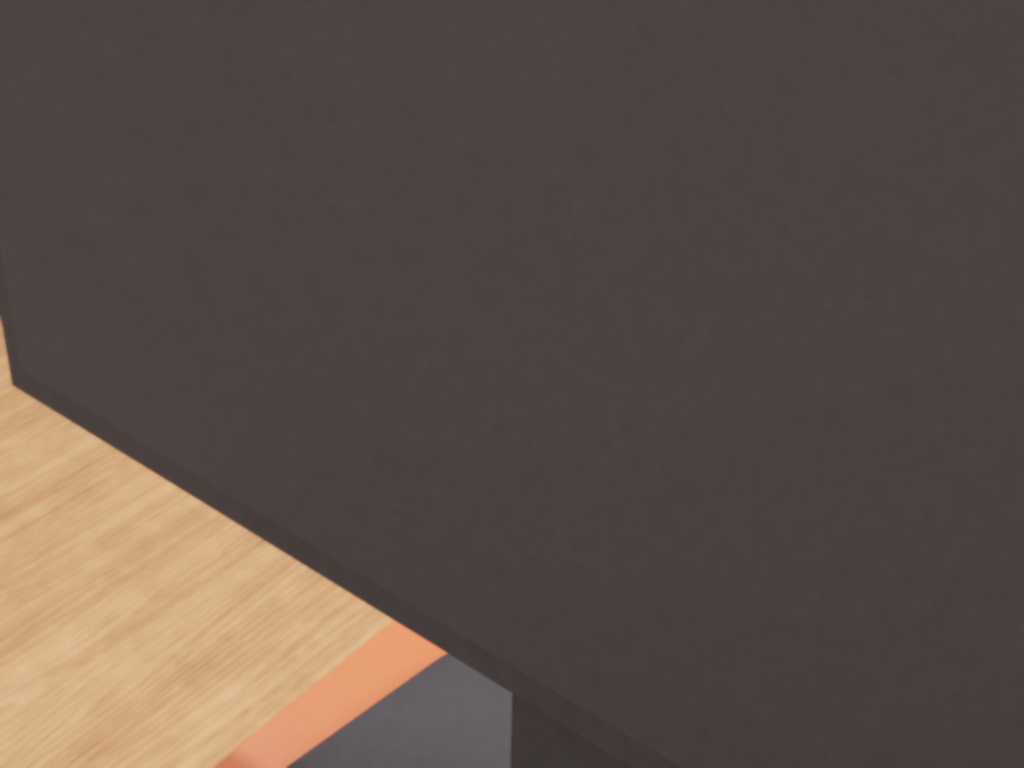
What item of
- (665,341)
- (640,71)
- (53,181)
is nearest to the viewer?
(640,71)

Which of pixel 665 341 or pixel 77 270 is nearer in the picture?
pixel 665 341

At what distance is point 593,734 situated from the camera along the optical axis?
441 mm

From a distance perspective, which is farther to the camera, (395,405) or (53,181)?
(53,181)

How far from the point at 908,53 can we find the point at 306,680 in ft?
4.475

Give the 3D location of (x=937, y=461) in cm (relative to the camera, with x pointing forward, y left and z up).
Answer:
(32.5, -8.9, -1.6)

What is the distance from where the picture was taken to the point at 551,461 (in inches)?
16.03

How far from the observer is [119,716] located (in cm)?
152.8

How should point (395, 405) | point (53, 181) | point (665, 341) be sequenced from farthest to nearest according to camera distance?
point (53, 181) > point (395, 405) > point (665, 341)

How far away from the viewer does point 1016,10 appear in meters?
0.277

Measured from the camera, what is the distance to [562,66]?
35.3 centimetres

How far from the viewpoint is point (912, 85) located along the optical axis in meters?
0.296

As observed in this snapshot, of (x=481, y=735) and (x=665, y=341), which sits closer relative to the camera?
(x=665, y=341)

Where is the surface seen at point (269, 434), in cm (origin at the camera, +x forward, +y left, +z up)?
(49.3, 7.7, -1.6)

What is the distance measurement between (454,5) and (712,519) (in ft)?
0.451

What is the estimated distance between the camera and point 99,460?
1.909 m

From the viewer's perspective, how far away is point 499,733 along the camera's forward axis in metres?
0.556

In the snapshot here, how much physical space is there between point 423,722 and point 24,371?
20.1 centimetres

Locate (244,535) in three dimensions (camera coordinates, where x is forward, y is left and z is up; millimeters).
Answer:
(1785, 307, -174)

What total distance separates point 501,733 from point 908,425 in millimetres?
271

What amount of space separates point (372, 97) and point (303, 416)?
117mm

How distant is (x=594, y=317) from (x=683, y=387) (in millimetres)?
29

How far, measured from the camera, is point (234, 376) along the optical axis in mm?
494
